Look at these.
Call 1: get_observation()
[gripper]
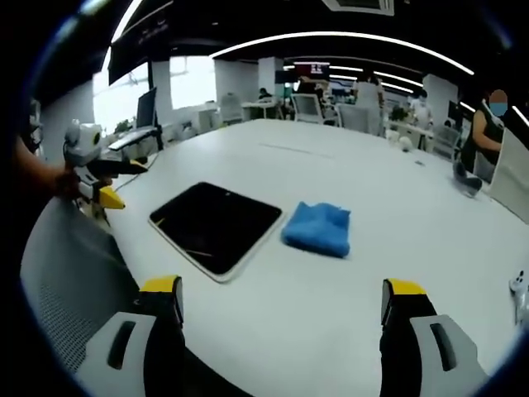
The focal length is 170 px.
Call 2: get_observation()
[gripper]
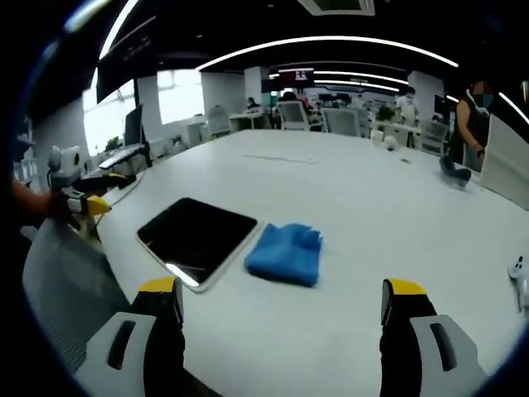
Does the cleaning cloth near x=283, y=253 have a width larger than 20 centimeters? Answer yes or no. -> no
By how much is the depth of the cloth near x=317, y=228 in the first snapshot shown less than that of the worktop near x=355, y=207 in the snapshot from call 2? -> 8.9 centimeters
